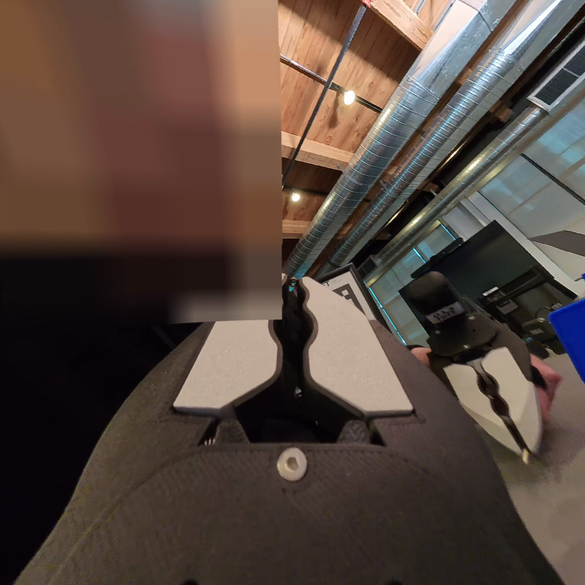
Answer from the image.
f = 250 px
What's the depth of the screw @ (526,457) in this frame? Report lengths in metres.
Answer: The screw @ (526,457) sits about 0.188 m away.
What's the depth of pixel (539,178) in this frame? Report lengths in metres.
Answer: Pixel (539,178) sits about 3.728 m away.
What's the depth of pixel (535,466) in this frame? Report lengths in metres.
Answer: Pixel (535,466) sits about 0.206 m away.
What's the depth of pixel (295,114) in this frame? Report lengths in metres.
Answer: Pixel (295,114) sits about 2.661 m away.
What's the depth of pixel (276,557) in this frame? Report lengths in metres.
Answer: Pixel (276,557) sits about 0.039 m away.
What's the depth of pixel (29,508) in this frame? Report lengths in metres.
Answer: Pixel (29,508) sits about 0.174 m away.
